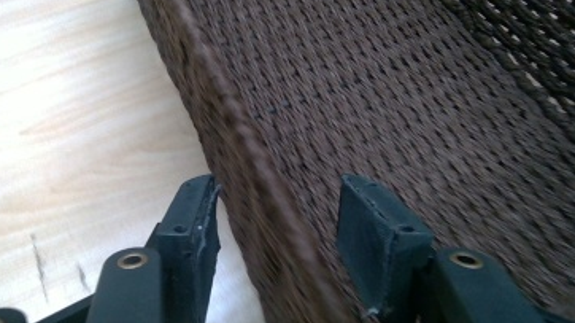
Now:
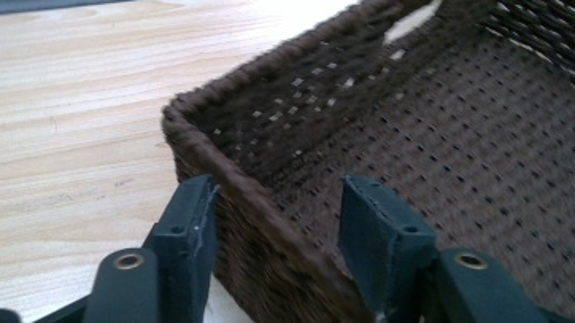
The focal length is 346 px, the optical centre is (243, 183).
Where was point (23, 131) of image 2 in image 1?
out of view
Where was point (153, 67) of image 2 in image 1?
[9, 54]
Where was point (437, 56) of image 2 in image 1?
out of view
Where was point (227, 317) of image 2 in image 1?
hidden
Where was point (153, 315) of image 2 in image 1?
on the gripper
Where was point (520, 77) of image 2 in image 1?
out of view
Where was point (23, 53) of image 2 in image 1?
out of view
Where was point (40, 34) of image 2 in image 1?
out of view
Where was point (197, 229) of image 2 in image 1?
on the gripper
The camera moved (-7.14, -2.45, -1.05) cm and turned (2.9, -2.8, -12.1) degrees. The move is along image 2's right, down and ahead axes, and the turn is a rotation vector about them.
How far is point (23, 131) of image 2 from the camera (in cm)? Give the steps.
Same point in image 1: out of view, so can't triangulate
Depth ~ 25.9 cm
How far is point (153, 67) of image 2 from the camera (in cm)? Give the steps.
Same point in image 1: (9, 54)
Lens distortion: small
With the camera's turn undone = (9, 54) rotated by (-2.9, 2.8, 12.1) degrees = (66, 35)
Parallax in x = 66 - 153 = -87 px
Pixels from centre = 66 - 243 = -177 px
Depth = (focal length * move right - pixels from centre * move ahead) / parallax = (346 * (-7.14) - (-177) * (-1.05)) / (-87) = (-2470.44 - 185.85) / (-87) = -2656.29 / (-87) = 30.5 cm
